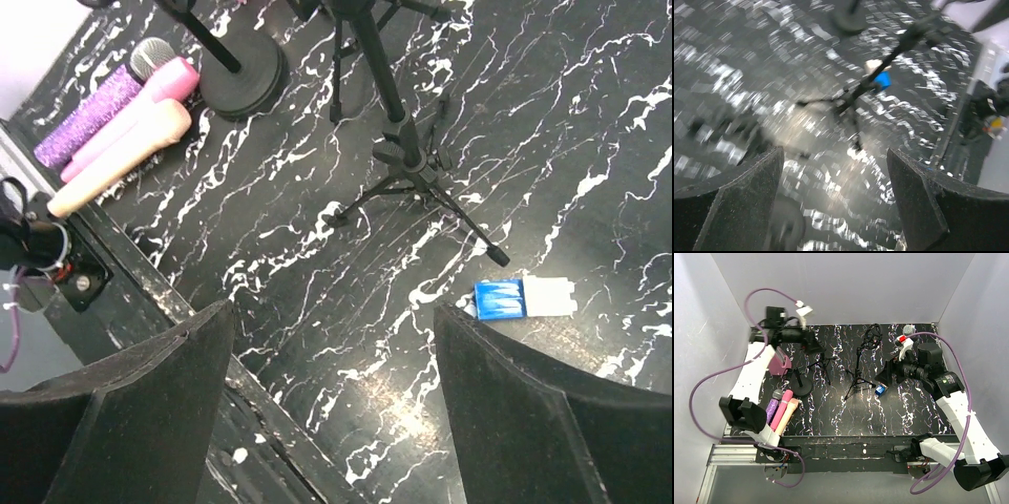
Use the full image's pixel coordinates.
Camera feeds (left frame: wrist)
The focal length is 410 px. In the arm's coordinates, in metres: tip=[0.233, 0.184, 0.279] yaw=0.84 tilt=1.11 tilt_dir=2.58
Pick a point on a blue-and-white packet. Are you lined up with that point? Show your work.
Blue-and-white packet: pixel (522, 297)
Going straight down, the gripper lands at: (420, 335)
Gap right in the image: about 0.089 m
Gap up in the image: about 0.029 m
Image right, in the arm's axes = (cos(yaw), sin(yaw)) = (cos(0.84), sin(0.84)) = (0.667, 0.745)
Image up, in the arm's axes = (-sin(yaw), cos(yaw)) = (-0.745, 0.667)
Move = gap right * image right + gap up * image up = 0.089 * (0.667, 0.745) + 0.029 * (-0.745, 0.667) = (0.038, 0.086) m
Goal = tip + move = (0.233, 0.184) + (0.038, 0.086) = (0.271, 0.270) m
Length of the move = sqrt(0.038^2 + 0.086^2) = 0.094 m
Lined up (within 0.02 m)? 0.094 >= 0.02, so no
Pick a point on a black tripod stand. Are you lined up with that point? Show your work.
Black tripod stand: pixel (404, 158)
Going straight down, the gripper lands at: (420, 335)
Gap right in the image: about 0.009 m, after correcting for the viewing angle (in raw pixels, the point is left of the landing spot)
Gap up in the image: about 0.123 m
Image right, in the arm's axes = (cos(yaw), sin(yaw)) = (cos(0.84), sin(0.84)) = (0.667, 0.745)
Image up, in the arm's axes = (-sin(yaw), cos(yaw)) = (-0.745, 0.667)
Move = gap right * image right + gap up * image up = 0.009 * (0.667, 0.745) + 0.123 * (-0.745, 0.667) = (-0.086, 0.089) m
Goal = tip + move = (0.233, 0.184) + (-0.086, 0.089) = (0.147, 0.273) m
Length of the move = sqrt((-0.086)^2 + 0.089^2) = 0.124 m
Lined up (within 0.02 m)? 0.124 >= 0.02, so no
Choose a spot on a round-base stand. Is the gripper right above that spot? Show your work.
Round-base stand: pixel (247, 73)
Going straight down, the gripper lands at: (420, 335)
Gap right in the image: about -0.189 m
Gap up in the image: about 0.306 m
Image right, in the arm's axes = (cos(yaw), sin(yaw)) = (cos(0.84), sin(0.84)) = (0.667, 0.745)
Image up, in the arm's axes = (-sin(yaw), cos(yaw)) = (-0.745, 0.667)
Move = gap right * image right + gap up * image up = -0.189 * (0.667, 0.745) + 0.306 * (-0.745, 0.667) = (-0.354, 0.063) m
Goal = tip + move = (0.233, 0.184) + (-0.354, 0.063) = (-0.121, 0.247) m
Length of the move = sqrt((-0.354)^2 + 0.063^2) = 0.360 m
Lined up (within 0.02 m)? 0.360 >= 0.02, so no
